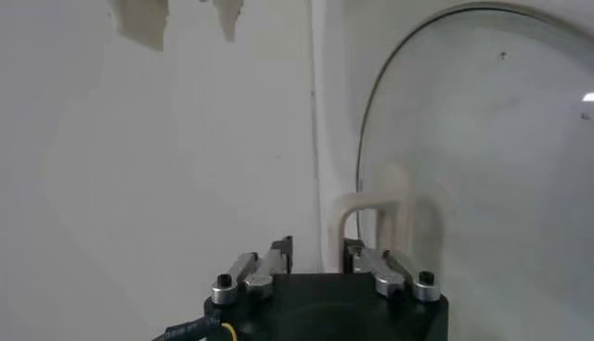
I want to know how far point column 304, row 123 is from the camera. 54.7 centimeters.
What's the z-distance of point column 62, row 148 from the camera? 48.5 centimeters.
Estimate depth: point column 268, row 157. 54.6 centimeters.
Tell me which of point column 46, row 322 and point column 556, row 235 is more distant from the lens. Point column 46, row 322.
